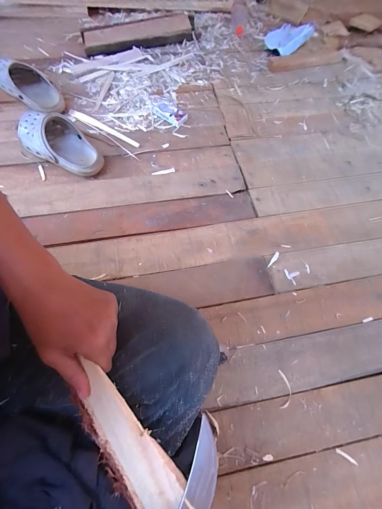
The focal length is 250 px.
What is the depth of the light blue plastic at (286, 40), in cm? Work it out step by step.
Edge pixels: (267, 49), (313, 26)
Actual size across the line of sight ≈ 20.0 cm
Size in the image = sqrt((313 - 267)^2 + (49 - 26)^2) = 51 px
Distance from the camera = focal length * actual size / size in the image = 250 * 20.0 / 51 = 98.0 cm
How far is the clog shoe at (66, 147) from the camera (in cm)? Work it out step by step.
Edge pixels: (18, 123), (104, 159)
Actual size across the line of sight ≈ 24.6 cm
Size in the image = sqrt((104 - 18)^2 + (159 - 123)^2) = 93 px
Distance from the camera = focal length * actual size / size in the image = 250 * 24.6 / 93 = 66.1 cm
